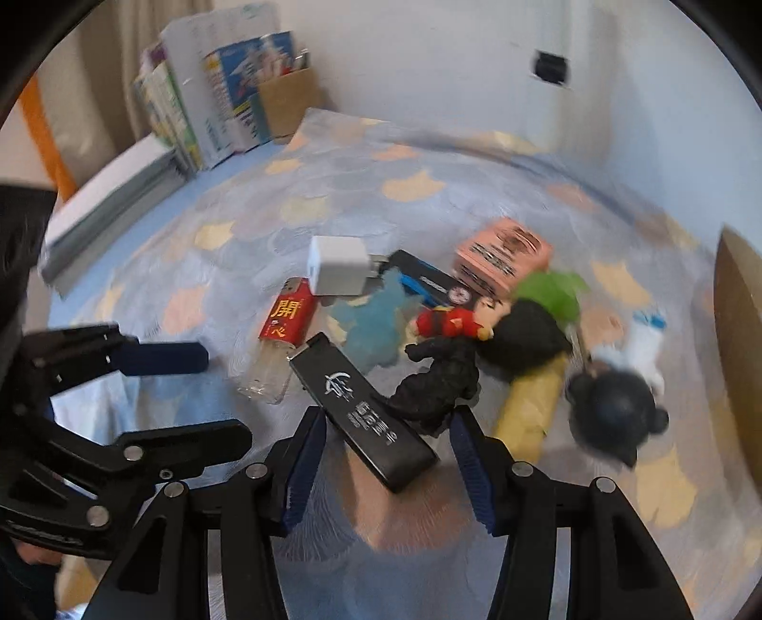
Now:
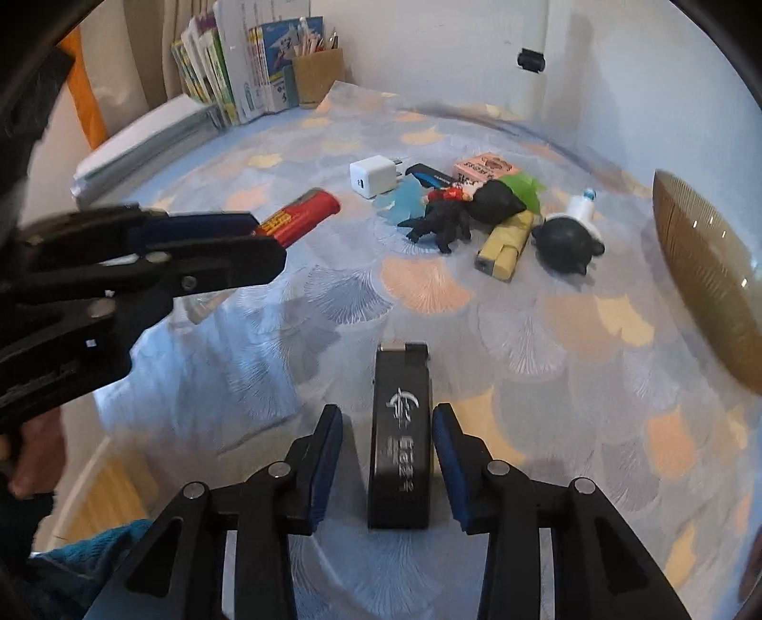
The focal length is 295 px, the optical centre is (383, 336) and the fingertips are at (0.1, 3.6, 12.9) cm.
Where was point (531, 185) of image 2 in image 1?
[572, 293]
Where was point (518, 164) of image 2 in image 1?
[546, 233]
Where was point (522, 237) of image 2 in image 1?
[553, 398]
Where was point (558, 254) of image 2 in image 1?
[605, 434]
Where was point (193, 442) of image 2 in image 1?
out of view
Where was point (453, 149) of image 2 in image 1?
[454, 211]
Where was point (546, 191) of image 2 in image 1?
[588, 288]
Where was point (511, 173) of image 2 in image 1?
[541, 261]
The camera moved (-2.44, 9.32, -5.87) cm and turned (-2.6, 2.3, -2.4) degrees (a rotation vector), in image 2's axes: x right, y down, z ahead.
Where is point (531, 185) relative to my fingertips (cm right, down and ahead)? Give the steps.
In image 1: (572, 293)
Lens distortion: too large to triangulate
Depth by eye ≈ 18.9 cm
Right of the camera ≈ 11.8 cm
Down from the camera ≈ -12.0 cm
From the fingertips = (right, down, depth) - fingertips = (11.8, -12.0, 18.9) - (0.1, 3.6, 12.9) = (11.7, -15.6, 6.0) cm
Would the fingertips close on that exact spot? no
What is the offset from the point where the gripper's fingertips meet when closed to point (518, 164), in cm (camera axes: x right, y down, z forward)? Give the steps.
In image 1: (546, 233)
Lens distortion: too large to triangulate
Depth by eye ≈ 23.4 cm
Right of the camera ≈ 13.5 cm
Down from the camera ≈ -17.2 cm
From the fingertips = (right, down, depth) - fingertips = (13.5, -17.2, 23.4) - (0.1, 3.6, 12.9) = (13.4, -20.8, 10.5) cm
Would the fingertips close on that exact spot? no
